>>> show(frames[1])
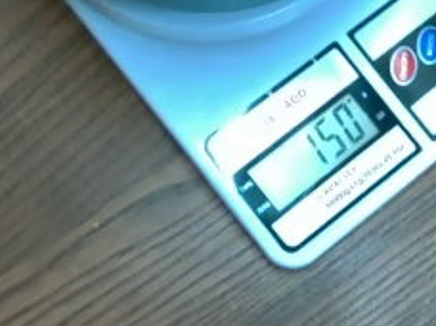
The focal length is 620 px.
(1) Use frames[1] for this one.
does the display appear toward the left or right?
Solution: right
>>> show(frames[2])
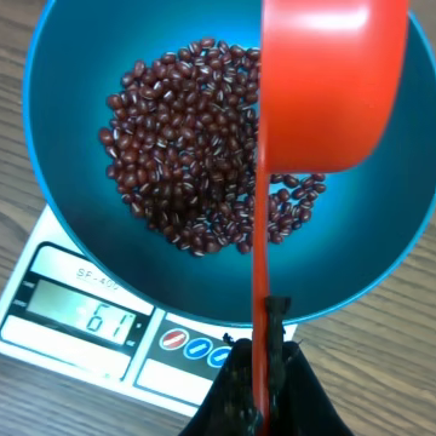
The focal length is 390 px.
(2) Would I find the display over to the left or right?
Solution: left
